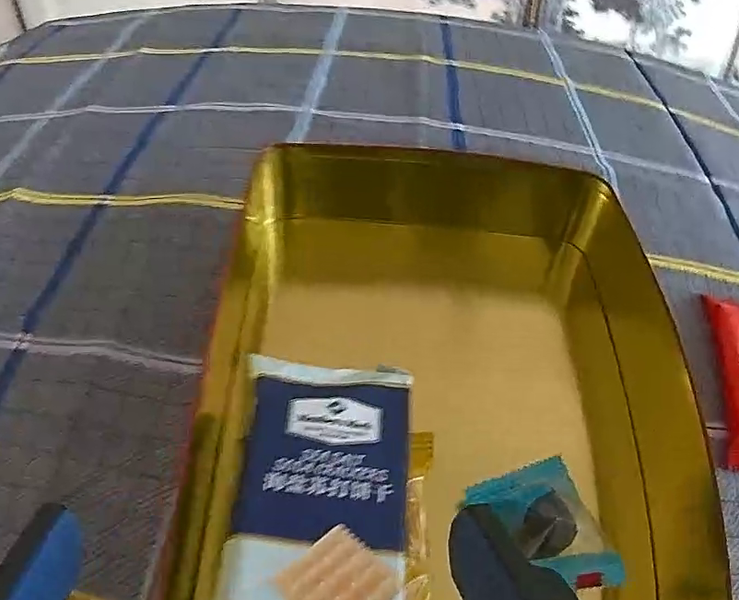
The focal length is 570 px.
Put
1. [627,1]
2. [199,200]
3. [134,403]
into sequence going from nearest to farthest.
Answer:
[134,403]
[199,200]
[627,1]

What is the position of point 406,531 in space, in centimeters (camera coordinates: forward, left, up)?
(16.3, -1.3, -6.9)

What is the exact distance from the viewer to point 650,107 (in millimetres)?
451

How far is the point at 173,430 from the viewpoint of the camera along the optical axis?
0.702 feet

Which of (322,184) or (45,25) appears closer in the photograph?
(322,184)

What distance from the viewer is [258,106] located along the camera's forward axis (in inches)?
15.19

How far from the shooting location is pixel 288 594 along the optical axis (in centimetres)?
14.3

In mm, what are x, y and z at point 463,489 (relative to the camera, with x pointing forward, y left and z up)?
(210, -38, -72)

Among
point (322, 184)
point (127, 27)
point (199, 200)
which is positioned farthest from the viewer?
point (127, 27)

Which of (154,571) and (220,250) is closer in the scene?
(154,571)

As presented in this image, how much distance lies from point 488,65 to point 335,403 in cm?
38.2

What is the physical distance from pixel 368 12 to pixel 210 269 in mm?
391

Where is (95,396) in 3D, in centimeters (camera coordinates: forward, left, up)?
(22.0, 11.7, -4.0)

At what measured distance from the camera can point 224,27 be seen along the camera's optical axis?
1.625 ft

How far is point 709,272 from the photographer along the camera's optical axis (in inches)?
12.16

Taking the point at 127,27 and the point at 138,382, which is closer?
the point at 138,382

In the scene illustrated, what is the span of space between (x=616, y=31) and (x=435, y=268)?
960 mm

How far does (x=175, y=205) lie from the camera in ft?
1.010

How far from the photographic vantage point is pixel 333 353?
0.808 feet

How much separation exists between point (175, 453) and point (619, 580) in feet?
0.570

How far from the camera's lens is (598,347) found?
0.261 m

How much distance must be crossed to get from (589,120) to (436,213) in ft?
0.692

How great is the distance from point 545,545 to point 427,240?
170 millimetres
